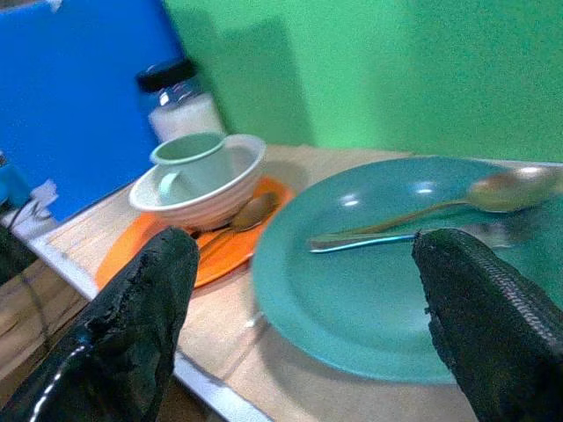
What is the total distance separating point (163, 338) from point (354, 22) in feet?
1.26

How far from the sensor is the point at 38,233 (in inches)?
21.15

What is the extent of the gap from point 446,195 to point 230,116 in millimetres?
385

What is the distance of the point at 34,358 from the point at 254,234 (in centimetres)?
47.9

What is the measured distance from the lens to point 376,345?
0.702 ft

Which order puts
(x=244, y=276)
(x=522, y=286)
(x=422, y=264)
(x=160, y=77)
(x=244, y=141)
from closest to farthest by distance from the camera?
(x=522, y=286) → (x=422, y=264) → (x=244, y=276) → (x=244, y=141) → (x=160, y=77)

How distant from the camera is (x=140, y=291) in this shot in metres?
0.07

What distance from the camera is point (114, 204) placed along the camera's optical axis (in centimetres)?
54.7

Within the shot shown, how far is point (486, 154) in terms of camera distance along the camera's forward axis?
36.6cm

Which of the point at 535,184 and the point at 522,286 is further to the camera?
the point at 535,184

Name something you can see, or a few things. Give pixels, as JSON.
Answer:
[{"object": "fork", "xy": [413, 235]}]

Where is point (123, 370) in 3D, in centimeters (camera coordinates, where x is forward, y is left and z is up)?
(6.3, 2.8, -2.9)

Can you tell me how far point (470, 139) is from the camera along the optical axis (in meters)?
0.37

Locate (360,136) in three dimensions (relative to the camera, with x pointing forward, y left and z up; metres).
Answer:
(0.451, -0.100, 0.091)

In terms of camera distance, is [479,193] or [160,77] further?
[160,77]

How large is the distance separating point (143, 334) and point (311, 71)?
42.4 cm

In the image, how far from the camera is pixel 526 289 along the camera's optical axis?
0.07 m

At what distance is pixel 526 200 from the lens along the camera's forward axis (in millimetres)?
253
